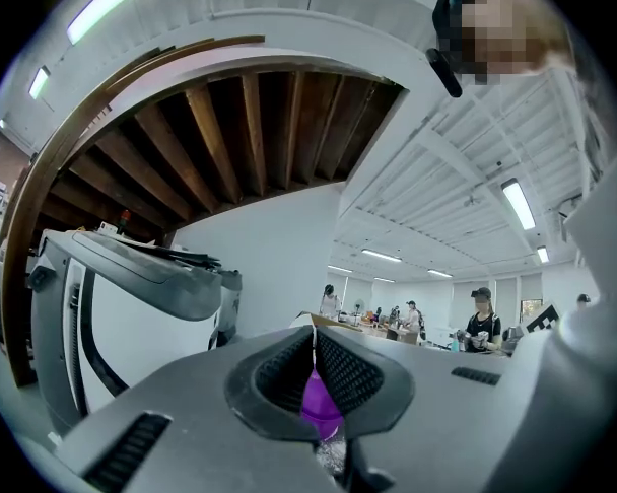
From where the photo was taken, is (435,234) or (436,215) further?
(435,234)

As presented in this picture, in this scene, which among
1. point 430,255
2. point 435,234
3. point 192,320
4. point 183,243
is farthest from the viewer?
point 430,255

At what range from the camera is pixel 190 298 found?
0.318 meters

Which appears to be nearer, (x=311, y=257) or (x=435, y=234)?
(x=311, y=257)

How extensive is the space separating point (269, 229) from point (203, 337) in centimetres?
130.3

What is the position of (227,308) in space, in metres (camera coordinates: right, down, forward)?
(-0.562, 0.432, 0.948)

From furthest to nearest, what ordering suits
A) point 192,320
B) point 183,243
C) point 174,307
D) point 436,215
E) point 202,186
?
1. point 436,215
2. point 183,243
3. point 202,186
4. point 192,320
5. point 174,307

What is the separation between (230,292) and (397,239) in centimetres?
338.2

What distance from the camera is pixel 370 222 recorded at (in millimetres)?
2770

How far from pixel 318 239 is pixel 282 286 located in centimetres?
63.1

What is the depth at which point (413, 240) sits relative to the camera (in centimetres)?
299.0

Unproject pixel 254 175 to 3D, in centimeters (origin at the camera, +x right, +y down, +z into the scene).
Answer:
(-48.5, -63.3, 126.3)

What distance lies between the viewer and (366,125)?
1.134m

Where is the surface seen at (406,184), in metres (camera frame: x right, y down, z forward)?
(1.277, -0.826, 1.724)

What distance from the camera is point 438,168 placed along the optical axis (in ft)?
4.333

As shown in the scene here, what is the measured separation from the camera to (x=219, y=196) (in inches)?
55.55

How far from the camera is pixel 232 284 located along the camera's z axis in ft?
3.348

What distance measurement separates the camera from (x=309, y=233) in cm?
166.7

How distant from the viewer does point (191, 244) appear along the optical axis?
1375 millimetres

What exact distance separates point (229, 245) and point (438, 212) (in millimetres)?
2978

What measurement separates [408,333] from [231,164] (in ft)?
16.165

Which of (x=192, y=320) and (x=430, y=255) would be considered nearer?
(x=192, y=320)

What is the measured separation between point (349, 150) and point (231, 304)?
1826 mm
